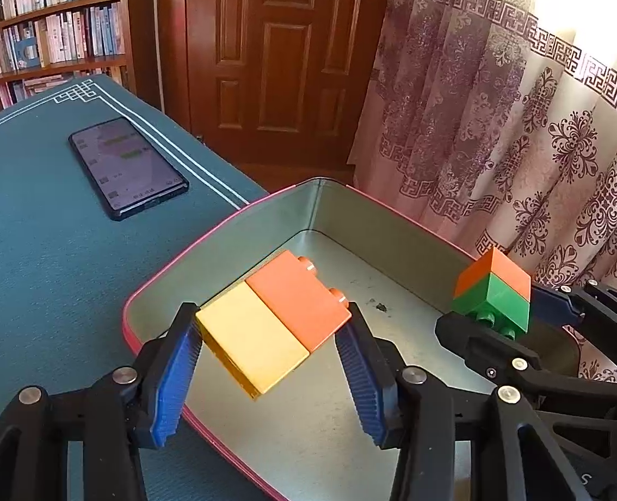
What's the depth of the phone at (128, 167) in this frame in m?
about 0.274 m
What is the distance between the camera and the surface at (93, 80) in m?
about 0.409 m
How much distance separates the camera from the tin box at (217, 238) in m?
about 0.185 m
What distance separates the surface at (227, 302) from the camera in m?
about 0.099 m
Is the surface at (349, 229) more than 0.1 m from where the picture was taken?
yes
camera to the surface at (103, 100) distance pls
Answer in m.
about 0.373 m
At what distance from the camera does the surface at (467, 84) appear in m?
about 0.494 m
